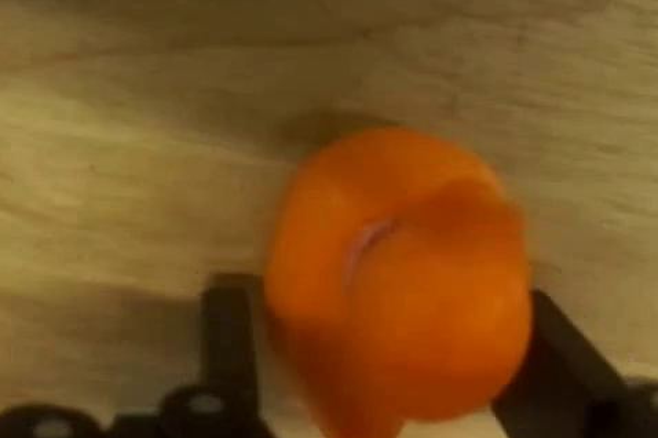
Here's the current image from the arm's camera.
Query: Does a 20 mm opening suffice to grasp the orange rubber duck at (398, 263) across its width? Yes or no?
Result: No.
Query: Estimate the distance from the camera to the orange rubber duck at (398, 263). In mm, please. Number only.
Result: 136
